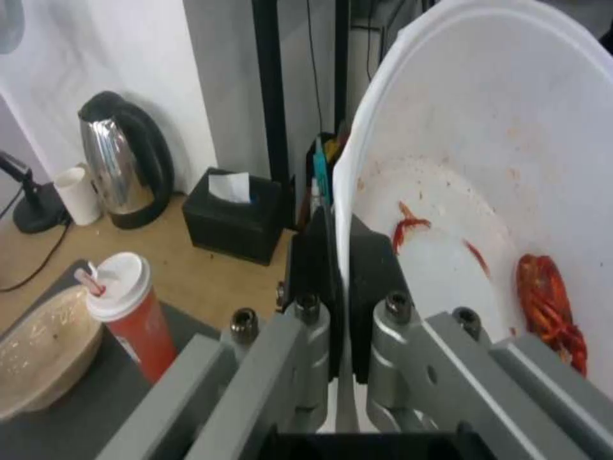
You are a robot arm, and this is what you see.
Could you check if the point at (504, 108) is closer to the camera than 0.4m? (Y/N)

Y.

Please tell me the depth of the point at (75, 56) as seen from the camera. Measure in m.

Maybe 0.785m.

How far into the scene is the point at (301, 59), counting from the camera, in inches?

It's 41.4in away.

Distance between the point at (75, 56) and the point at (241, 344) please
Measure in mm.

About 970mm.

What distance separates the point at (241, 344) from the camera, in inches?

The camera is 3.4in from the point at (241, 344).

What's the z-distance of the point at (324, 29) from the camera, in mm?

I'd estimate 1175mm.

